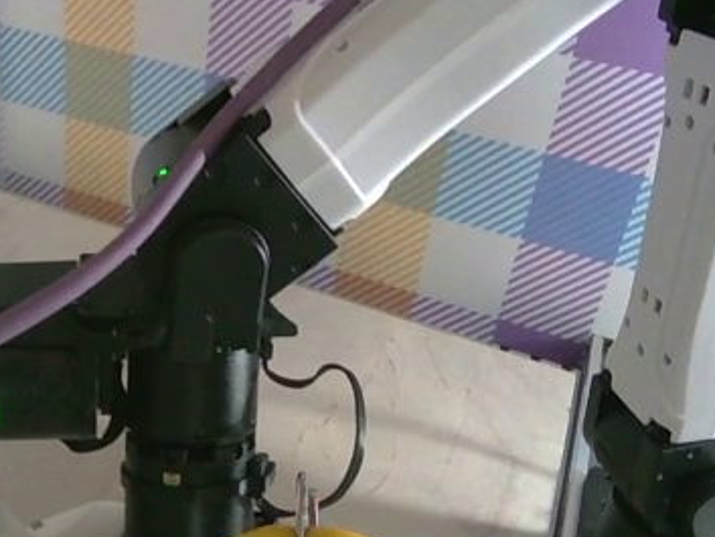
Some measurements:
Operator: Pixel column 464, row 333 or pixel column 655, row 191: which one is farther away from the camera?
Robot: pixel column 464, row 333
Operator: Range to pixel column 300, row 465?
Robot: 55.4 cm
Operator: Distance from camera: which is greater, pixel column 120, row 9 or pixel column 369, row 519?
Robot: pixel column 120, row 9
